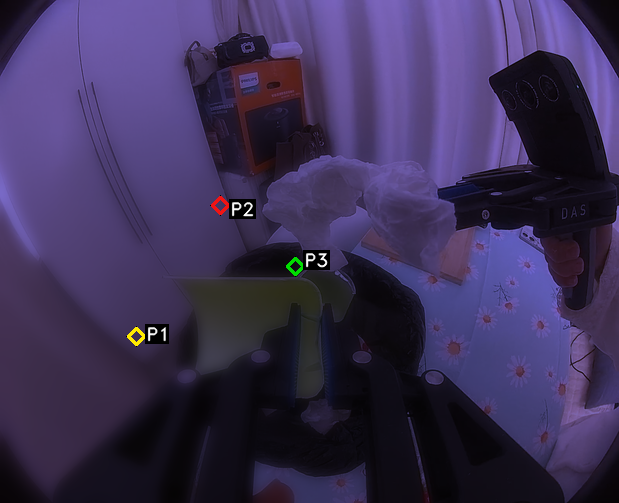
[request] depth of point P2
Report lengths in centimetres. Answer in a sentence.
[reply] Judging by eye, point P2 is 124.3 cm from the camera.
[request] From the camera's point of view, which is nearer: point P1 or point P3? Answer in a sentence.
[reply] Out of point P1 and point P3, closest to the camera is point P3.
